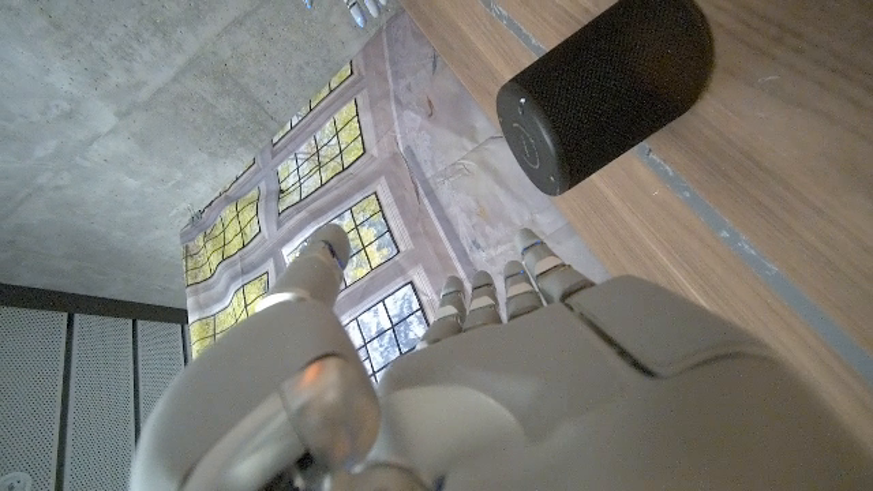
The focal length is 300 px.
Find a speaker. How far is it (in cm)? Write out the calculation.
Pixel: (607, 87)
Edge pixels: (574, 33), (645, 140)
Size in pixels = sqrt((645 - 574)**2 + (140 - 33)**2) = 128 px
Physical size ~ 7.4 cm
Distance = focal length * physical size / size in pixels = 300 * 7.4 / 128 = 17.3 cm
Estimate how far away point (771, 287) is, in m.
0.22
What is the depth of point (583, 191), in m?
0.41
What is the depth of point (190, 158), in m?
0.95
